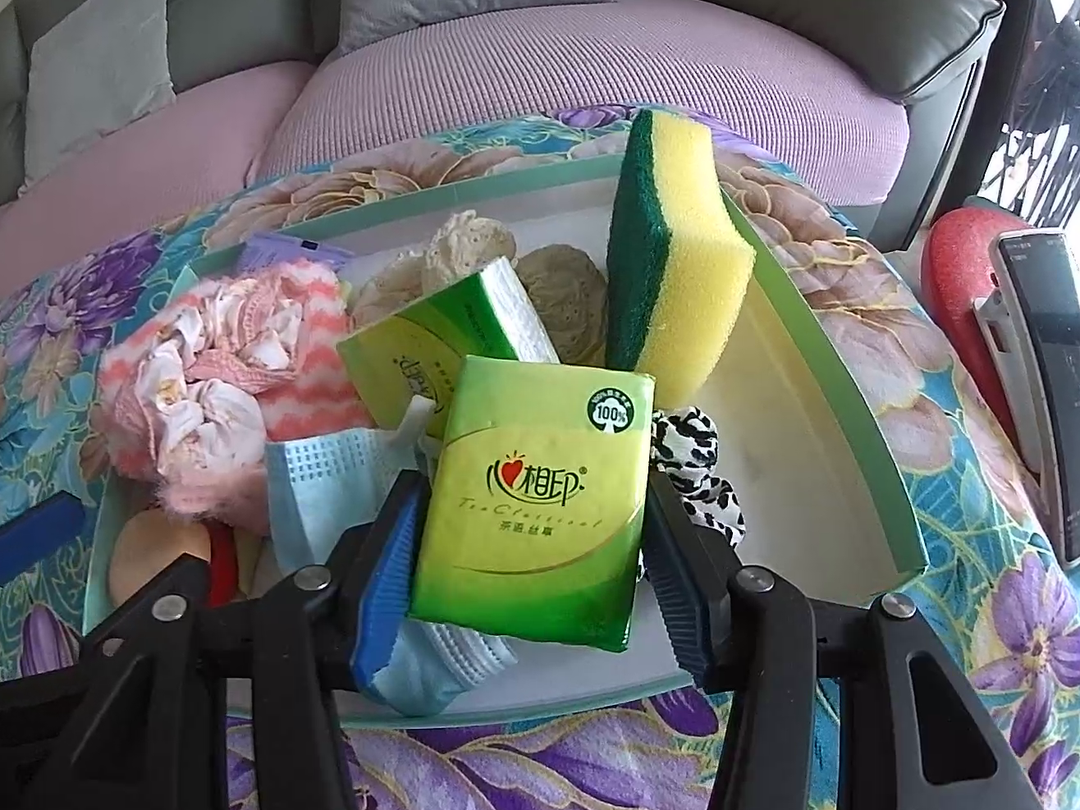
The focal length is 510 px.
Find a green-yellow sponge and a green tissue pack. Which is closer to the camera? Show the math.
Green-yellow sponge: pixel (680, 264), depth ≈ 12.4 cm
Green tissue pack: pixel (539, 487), depth ≈ 10.2 cm
Compare the depths: 10.2 < 12.4
Closer to the camera: green tissue pack
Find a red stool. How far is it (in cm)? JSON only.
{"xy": [954, 264], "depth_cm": 23.7}
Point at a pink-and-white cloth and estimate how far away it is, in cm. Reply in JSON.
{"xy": [238, 368], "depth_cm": 15.1}
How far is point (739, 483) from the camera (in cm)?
15.8
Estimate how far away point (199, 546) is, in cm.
14.1
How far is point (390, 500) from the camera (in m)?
0.101
